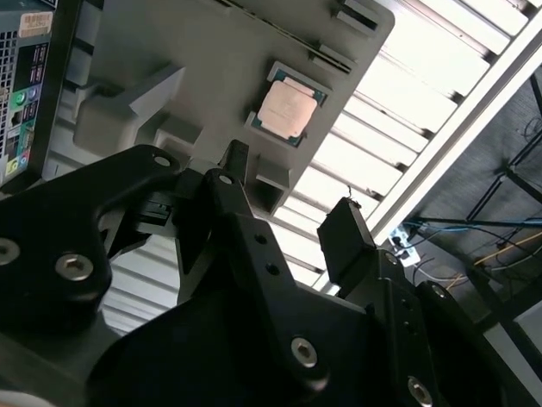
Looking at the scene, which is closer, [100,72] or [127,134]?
[127,134]

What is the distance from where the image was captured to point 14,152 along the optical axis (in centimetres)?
29.8

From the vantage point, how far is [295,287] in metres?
0.077

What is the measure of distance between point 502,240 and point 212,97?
1.485 meters

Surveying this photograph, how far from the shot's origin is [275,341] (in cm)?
6.2

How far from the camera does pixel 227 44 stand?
0.284m

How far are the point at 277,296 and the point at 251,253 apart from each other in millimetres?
12

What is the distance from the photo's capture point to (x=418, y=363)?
2.88 inches

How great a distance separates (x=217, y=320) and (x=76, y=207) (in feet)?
0.130

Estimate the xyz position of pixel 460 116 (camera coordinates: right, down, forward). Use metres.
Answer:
(0.177, -0.081, 0.317)

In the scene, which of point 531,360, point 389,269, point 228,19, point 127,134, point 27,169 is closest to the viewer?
point 389,269

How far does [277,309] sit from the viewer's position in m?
0.068

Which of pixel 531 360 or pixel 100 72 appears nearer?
pixel 100 72

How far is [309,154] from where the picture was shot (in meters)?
0.335

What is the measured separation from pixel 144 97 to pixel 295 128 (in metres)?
0.137

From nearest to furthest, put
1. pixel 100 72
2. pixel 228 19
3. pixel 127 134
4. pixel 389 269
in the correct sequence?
pixel 389 269
pixel 127 134
pixel 228 19
pixel 100 72

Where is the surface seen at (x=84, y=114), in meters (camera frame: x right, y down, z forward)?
(-0.098, -0.047, 0.176)

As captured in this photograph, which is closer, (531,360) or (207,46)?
(207,46)

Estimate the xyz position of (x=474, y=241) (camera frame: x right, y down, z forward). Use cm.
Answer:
(83.1, 15.7, 138.8)

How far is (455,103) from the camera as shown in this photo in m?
0.313

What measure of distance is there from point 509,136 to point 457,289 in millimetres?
716

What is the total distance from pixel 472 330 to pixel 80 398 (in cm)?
10.0

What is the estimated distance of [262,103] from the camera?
30.8 centimetres
